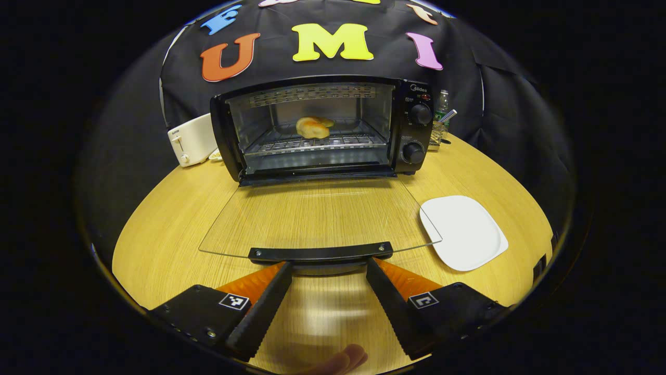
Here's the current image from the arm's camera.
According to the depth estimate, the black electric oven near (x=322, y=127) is 26.9 centimetres from the camera.
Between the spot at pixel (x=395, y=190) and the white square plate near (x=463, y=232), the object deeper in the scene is the spot at pixel (x=395, y=190).
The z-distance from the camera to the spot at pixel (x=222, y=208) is 24.7 centimetres.
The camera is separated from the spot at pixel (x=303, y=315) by 11.1 centimetres.
